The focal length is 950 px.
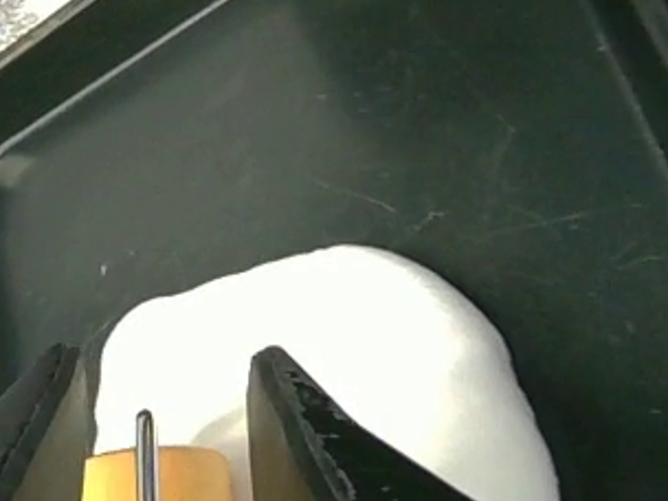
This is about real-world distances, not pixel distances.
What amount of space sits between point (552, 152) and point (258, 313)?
0.081 meters

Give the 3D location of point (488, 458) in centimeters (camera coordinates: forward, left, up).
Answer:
(20.3, -3.1, -4.3)

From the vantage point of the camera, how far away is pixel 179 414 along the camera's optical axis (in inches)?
10.02

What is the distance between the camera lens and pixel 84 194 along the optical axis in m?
0.305

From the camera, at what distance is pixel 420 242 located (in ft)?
0.794

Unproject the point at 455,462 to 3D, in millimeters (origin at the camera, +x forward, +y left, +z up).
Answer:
(204, -24, -44)

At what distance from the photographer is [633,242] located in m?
0.216

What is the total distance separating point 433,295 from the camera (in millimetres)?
222

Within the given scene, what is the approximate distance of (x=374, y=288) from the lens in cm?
22.9

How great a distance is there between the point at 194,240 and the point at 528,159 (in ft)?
0.320

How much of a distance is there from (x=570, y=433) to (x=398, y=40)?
112 mm

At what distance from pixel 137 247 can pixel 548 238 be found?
0.408ft

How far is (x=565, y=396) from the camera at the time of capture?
0.215m

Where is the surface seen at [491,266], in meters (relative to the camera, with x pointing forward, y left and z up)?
(0.231, -0.035, -0.004)

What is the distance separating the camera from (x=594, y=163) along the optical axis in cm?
22.5

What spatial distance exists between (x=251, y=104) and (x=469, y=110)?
0.068 metres

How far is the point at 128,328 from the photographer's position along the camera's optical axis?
10.80 inches
